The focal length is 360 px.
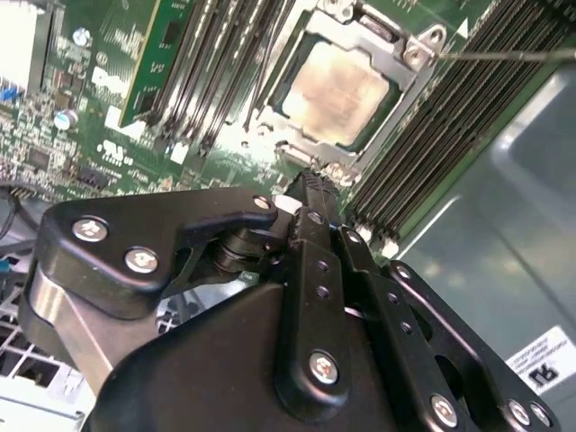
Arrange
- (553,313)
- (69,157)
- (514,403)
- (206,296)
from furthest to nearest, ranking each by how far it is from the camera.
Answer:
(206,296) > (69,157) > (553,313) > (514,403)

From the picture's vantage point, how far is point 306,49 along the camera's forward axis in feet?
0.548

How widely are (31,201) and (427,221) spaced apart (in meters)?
0.258

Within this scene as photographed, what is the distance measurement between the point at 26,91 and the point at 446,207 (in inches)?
9.37

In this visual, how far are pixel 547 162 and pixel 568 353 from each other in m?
0.087

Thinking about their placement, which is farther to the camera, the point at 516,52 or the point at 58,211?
the point at 516,52

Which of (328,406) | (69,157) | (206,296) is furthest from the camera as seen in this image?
(206,296)

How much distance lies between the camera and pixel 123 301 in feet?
0.214

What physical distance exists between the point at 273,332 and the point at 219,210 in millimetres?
40

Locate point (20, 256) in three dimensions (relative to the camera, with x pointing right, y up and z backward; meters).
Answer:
(-0.191, -0.031, -0.253)

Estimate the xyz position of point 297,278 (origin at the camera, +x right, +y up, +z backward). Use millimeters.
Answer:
(3, -15, -84)

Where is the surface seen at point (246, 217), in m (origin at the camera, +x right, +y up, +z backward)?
(-0.012, -0.001, -0.105)

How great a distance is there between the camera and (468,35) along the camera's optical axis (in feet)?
0.550

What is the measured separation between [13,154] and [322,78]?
7.14 inches

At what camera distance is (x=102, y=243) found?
6.8 centimetres

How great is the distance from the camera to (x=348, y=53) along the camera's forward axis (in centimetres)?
16.7

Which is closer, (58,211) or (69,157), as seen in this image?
(58,211)

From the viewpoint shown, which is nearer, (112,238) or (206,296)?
(112,238)

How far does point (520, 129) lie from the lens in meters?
0.187

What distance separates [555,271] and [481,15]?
0.387ft

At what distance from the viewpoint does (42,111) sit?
19.1cm

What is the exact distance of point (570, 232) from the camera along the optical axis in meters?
0.139

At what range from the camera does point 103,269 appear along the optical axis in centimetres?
6.3
